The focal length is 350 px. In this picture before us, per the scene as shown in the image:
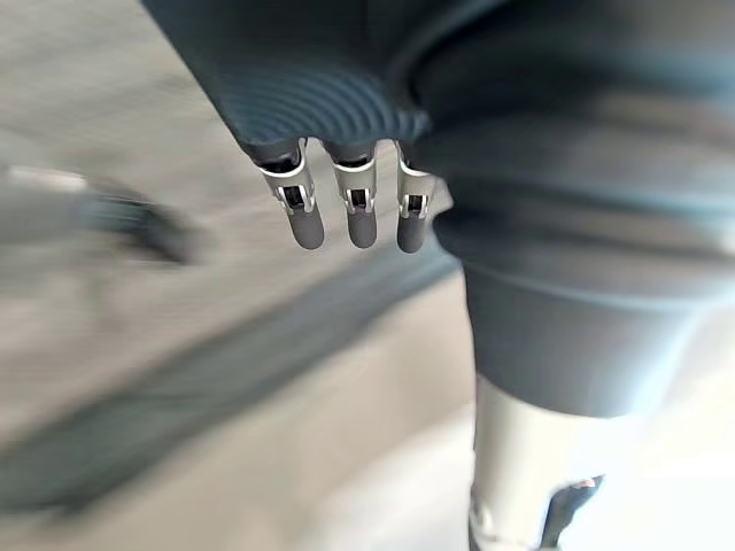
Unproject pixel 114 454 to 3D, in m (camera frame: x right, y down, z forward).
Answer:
(-0.397, 0.253, 0.524)

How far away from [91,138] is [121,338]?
0.29 meters

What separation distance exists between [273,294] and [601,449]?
602 mm

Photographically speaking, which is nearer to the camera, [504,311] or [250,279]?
[504,311]

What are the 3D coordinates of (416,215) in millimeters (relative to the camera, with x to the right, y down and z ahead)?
(17, -32, 156)

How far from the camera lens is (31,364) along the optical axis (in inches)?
18.70

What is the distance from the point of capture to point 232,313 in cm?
60.2

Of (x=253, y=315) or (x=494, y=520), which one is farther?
(x=253, y=315)

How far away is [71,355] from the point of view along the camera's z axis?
49.5cm

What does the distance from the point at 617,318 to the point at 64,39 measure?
2.294 feet

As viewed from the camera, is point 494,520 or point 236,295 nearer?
point 494,520

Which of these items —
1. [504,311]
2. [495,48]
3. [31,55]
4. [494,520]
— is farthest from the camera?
[31,55]

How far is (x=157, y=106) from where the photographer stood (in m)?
0.52

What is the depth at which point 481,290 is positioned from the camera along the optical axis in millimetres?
74

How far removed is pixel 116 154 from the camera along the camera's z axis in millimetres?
499

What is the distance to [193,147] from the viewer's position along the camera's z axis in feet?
1.80

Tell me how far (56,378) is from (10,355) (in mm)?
61

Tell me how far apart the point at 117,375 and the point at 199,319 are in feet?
0.44

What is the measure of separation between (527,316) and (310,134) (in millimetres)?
61

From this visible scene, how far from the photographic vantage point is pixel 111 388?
1.706 feet

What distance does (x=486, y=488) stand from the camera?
0.10 m

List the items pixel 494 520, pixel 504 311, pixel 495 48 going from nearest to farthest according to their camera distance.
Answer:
pixel 495 48 → pixel 504 311 → pixel 494 520

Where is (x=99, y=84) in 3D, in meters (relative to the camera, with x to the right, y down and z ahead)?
(-0.389, -0.283, 0.483)
